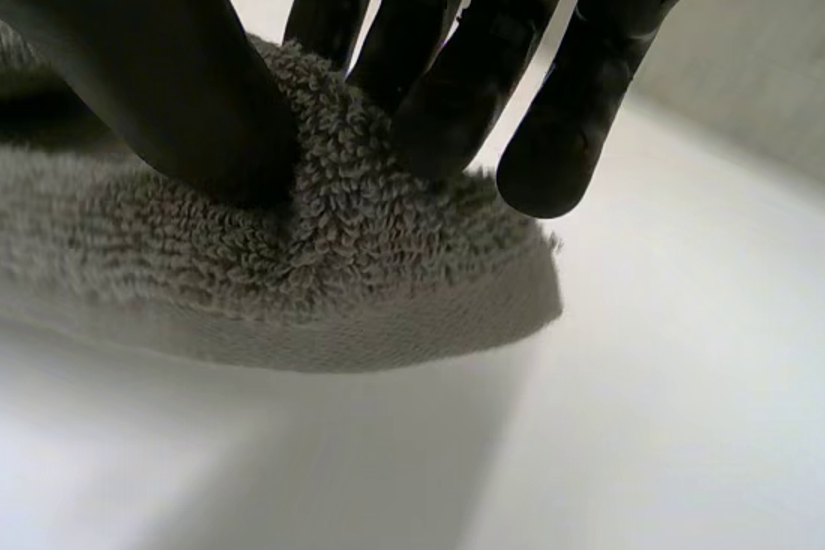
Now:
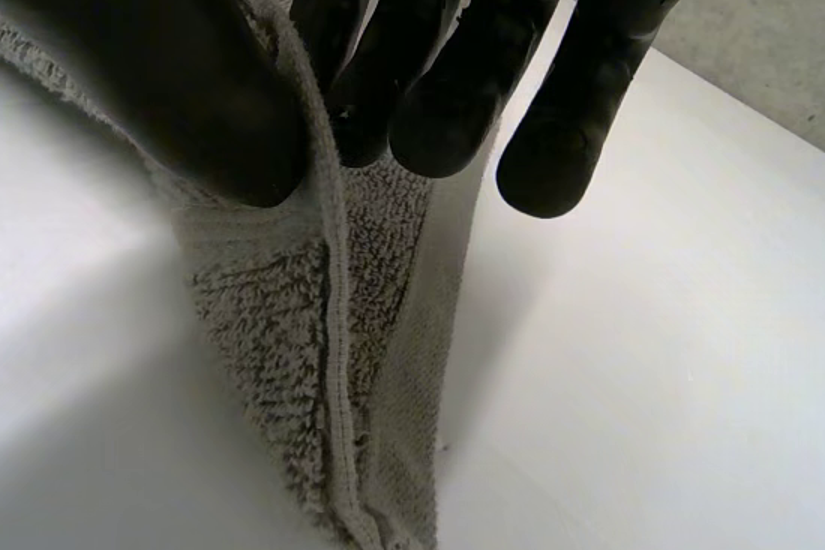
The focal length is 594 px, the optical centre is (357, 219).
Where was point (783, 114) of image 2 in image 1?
[708, 128]
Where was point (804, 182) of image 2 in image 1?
[730, 199]
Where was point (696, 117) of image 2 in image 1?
[618, 144]
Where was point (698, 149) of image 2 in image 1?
[619, 180]
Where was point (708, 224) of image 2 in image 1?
[627, 263]
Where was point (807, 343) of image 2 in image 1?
[726, 384]
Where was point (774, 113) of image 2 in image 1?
[700, 127]
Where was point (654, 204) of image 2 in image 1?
[570, 251]
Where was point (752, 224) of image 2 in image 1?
[673, 256]
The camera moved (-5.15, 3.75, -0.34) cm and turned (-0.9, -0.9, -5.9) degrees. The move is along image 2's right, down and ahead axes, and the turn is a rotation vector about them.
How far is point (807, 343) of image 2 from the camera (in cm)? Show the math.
Match in image 1: (726, 384)
Lens distortion: small
Without the rotation = (726, 384) rotated by (0.9, 0.9, 5.9) degrees = (719, 413)
Disparity in x = 719 − 807 = -88 px
Pixels from centre = 719 − 357 = 362 px
Depth = (focal length × move right − pixels from centre × move ahead) / disparity = (594 × (-5.15) − 362 × (-0.34)) / (-88) = (-3059.1 − (-123.08)) / (-88) = -2936.02 / (-88) = 33.4 cm
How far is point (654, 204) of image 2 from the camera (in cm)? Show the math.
Match in image 1: (570, 251)
Lens distortion: small
Without the rotation = (570, 251) rotated by (0.9, 0.9, 5.9) degrees = (576, 264)
Disparity in x = 576 − 654 = -78 px
Pixels from centre = 576 − 357 = 219 px
Depth = (focal length × move right − pixels from centre × move ahead) / disparity = (594 × (-5.15) − 219 × (-0.34)) / (-78) = (-3059.1 − (-74.46)) / (-78) = -2984.64 / (-78) = 38.3 cm
